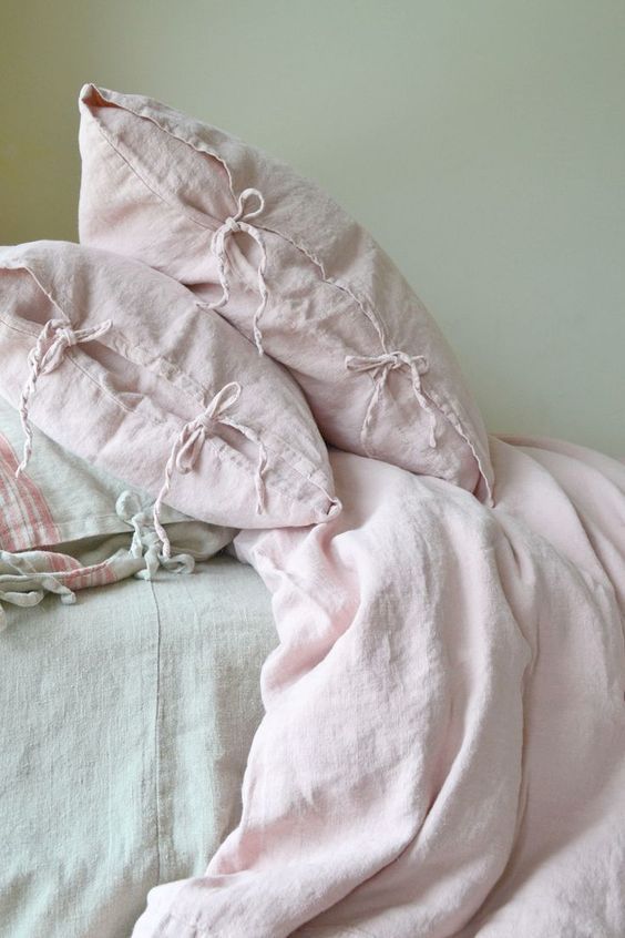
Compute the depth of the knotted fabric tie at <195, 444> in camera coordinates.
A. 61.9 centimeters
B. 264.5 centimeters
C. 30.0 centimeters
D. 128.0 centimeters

D

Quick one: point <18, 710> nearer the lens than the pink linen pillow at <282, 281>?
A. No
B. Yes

B

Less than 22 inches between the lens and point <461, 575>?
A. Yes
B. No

B

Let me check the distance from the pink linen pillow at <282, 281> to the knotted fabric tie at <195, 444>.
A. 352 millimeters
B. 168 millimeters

B

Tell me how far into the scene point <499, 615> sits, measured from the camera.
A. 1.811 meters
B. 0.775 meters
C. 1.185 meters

C

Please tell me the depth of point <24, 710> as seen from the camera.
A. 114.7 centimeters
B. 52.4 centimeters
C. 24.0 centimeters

A

